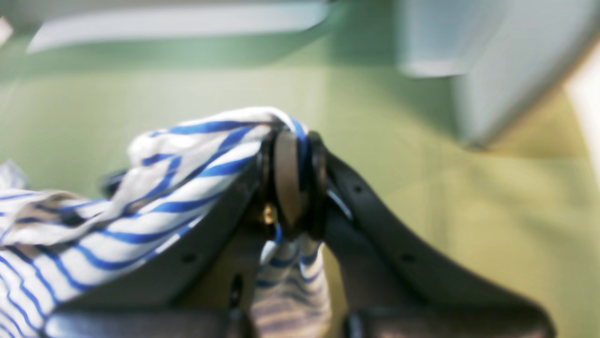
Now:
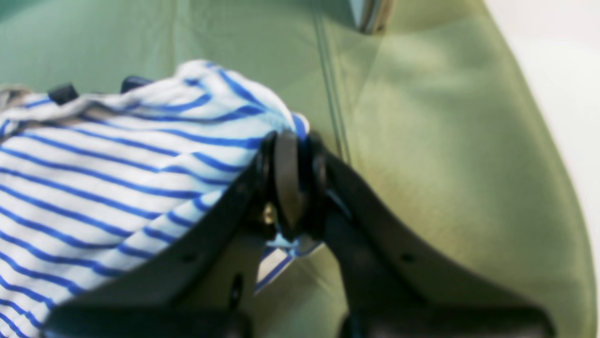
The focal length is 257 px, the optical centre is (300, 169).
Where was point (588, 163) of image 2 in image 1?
out of view
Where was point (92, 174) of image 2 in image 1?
hidden
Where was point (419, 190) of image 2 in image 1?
hidden
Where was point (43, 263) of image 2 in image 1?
hidden
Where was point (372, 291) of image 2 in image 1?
on the gripper
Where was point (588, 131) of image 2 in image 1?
out of view
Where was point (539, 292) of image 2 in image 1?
out of view
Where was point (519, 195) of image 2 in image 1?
out of view
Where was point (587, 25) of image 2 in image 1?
out of view
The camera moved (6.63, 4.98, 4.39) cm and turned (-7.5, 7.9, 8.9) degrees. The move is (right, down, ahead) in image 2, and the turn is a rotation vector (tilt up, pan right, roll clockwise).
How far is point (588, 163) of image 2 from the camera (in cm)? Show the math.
In image 1: out of view, so can't triangulate
Depth by eye ≈ 20.3 cm
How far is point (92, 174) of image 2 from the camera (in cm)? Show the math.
In image 1: hidden, so can't triangulate
Depth by eye ≈ 19.4 cm
